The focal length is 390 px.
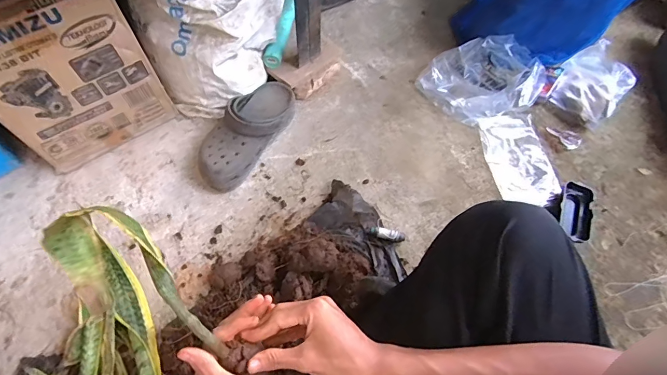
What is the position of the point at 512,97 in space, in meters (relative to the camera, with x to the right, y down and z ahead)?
(0.360, -0.182, 0.802)

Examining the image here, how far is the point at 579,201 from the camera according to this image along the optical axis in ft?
2.31

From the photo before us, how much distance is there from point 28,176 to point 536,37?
3.309ft

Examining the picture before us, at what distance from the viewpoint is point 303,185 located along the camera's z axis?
71.8 cm

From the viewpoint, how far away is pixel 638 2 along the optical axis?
0.86m

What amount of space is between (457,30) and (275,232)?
612mm

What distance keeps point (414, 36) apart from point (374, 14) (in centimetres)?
12.1

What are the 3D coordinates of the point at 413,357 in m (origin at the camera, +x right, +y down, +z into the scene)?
(0.075, 0.161, 0.372)

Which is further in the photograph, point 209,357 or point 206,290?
point 206,290

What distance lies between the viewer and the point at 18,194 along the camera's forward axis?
0.70 metres

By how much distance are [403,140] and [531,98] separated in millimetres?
255

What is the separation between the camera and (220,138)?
0.69 metres

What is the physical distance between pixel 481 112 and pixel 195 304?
64.0 centimetres

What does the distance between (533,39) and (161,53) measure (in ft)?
2.34

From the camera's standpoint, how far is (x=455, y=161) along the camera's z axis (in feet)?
2.46

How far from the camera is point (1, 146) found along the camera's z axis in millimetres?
677

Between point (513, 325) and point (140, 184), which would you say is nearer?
point (513, 325)

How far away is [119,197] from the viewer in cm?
70.1

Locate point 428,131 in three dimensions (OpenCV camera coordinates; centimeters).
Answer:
(18.5, -11.0, 77.7)

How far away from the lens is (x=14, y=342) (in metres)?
0.59

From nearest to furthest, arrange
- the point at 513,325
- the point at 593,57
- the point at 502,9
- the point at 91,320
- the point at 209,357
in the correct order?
the point at 209,357 < the point at 513,325 < the point at 91,320 < the point at 502,9 < the point at 593,57

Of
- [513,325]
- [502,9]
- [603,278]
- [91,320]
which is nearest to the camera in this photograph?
[513,325]

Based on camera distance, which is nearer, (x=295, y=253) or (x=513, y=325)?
(x=513, y=325)
